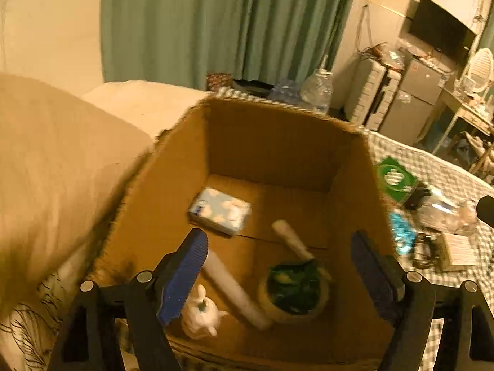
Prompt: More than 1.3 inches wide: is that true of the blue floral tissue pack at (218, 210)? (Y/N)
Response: Y

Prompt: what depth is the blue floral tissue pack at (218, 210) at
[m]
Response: 0.296 meters

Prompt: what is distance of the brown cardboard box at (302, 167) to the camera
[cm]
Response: 33.5 centimeters

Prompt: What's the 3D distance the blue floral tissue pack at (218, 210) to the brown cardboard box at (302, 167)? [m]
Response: 0.138 meters

